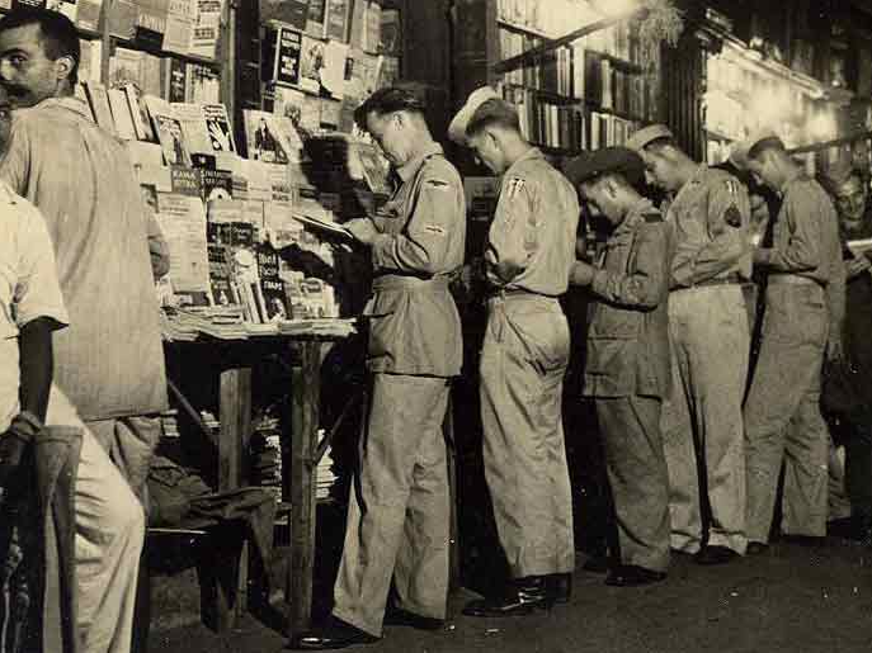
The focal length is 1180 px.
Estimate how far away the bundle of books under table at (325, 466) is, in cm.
539.5
